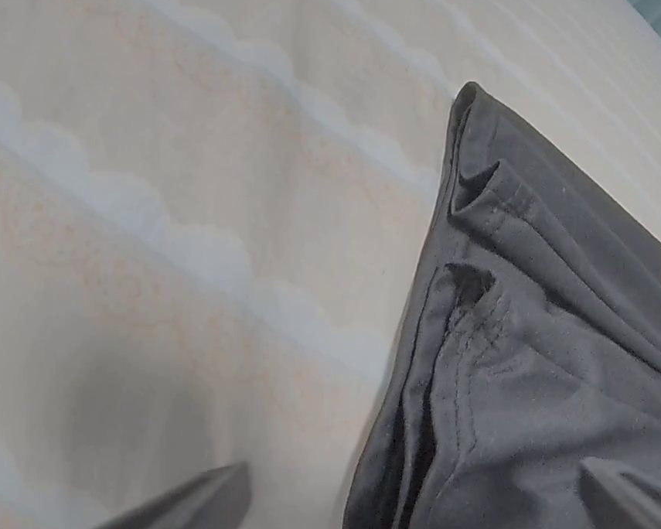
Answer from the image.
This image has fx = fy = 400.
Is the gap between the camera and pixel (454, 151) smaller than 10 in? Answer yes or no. Yes.
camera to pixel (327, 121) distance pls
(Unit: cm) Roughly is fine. 15 cm.
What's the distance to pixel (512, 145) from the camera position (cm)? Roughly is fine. 18 cm.
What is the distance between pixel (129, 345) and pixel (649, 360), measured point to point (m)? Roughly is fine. 0.23 m.
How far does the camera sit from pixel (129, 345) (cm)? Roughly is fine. 10 cm.
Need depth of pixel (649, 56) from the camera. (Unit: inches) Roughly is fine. 22 in.
